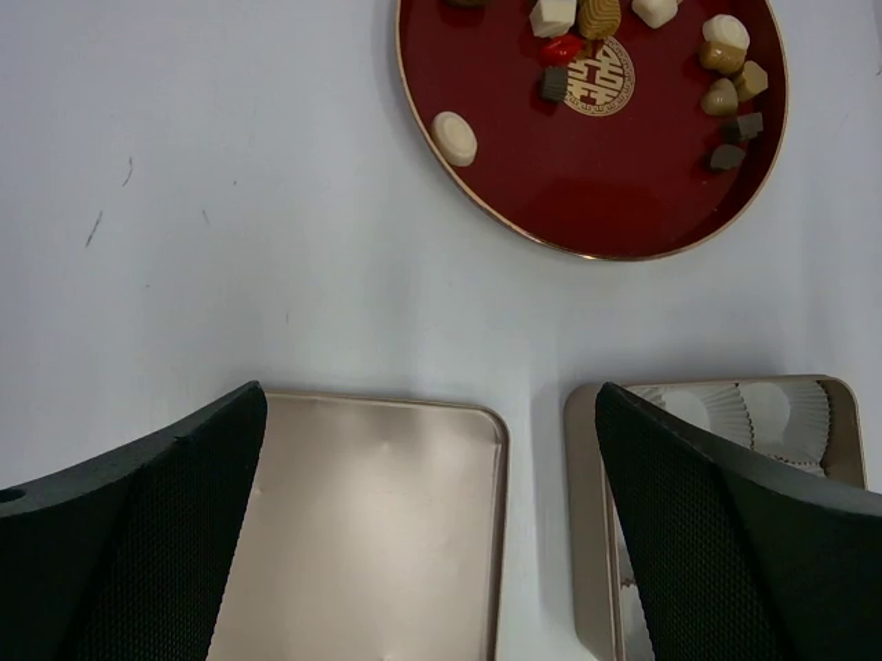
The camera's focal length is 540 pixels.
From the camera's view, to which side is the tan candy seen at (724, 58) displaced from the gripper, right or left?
right
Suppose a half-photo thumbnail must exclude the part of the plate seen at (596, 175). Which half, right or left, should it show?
left
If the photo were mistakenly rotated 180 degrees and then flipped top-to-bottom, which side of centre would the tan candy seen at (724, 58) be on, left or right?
left
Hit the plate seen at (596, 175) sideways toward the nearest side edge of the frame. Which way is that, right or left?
right
